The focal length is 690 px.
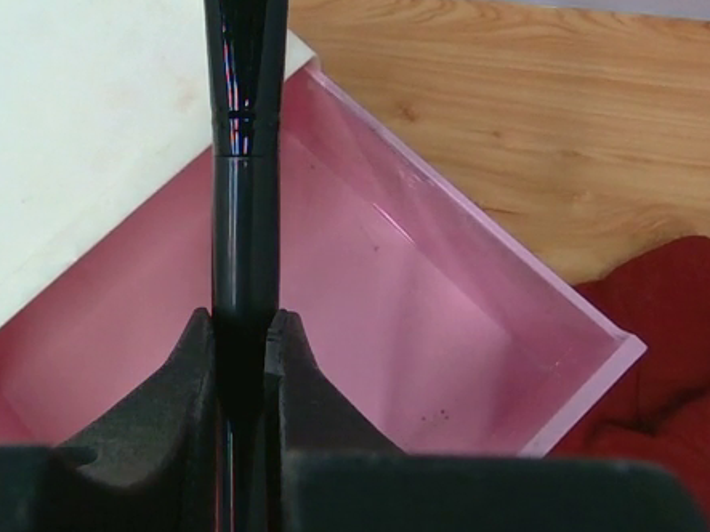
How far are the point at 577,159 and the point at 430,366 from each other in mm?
237

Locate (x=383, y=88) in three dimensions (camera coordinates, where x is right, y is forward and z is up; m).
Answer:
(0.018, 0.442, 0.114)

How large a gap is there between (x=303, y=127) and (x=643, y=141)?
0.868 ft

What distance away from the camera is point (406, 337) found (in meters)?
0.237

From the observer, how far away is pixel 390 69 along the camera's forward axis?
0.446 metres

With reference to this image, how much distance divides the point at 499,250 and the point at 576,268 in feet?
0.797

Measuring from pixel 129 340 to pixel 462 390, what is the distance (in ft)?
0.382

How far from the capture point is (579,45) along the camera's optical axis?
1.448ft

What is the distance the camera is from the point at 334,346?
0.237m

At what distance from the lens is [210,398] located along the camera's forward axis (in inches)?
3.82

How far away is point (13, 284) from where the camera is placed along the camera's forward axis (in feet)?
0.555

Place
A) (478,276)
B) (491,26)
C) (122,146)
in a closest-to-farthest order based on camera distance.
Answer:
(122,146), (478,276), (491,26)

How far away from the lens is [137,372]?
0.239 metres

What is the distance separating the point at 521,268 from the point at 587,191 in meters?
0.262

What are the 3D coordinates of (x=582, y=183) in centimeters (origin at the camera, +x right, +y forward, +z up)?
(13.2, 41.9, 4.9)

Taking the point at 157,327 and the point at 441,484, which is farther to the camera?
the point at 157,327

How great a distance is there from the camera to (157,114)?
18.0 cm

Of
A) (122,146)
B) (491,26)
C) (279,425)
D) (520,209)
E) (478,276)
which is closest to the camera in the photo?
(279,425)

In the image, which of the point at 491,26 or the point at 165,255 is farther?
the point at 491,26

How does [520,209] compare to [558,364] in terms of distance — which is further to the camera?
[520,209]

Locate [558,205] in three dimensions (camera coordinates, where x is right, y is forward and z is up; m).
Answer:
(0.117, 0.416, 0.035)

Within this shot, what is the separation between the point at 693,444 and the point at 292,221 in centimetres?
23.5

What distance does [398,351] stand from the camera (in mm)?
235
